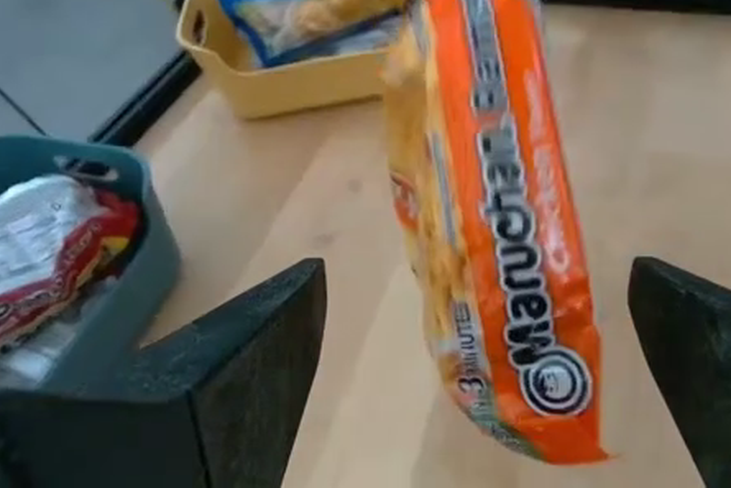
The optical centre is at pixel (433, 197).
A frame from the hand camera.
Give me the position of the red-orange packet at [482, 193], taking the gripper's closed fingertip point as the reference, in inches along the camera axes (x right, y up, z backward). (-0.1, 0.8, 0.8)
